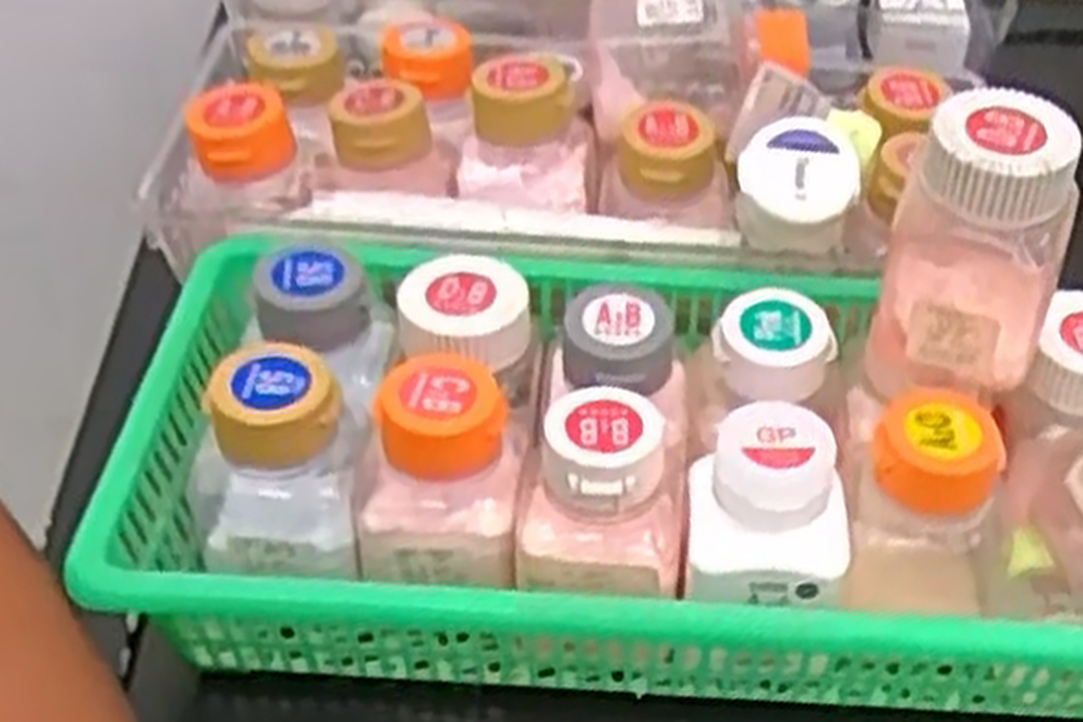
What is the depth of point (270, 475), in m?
0.343
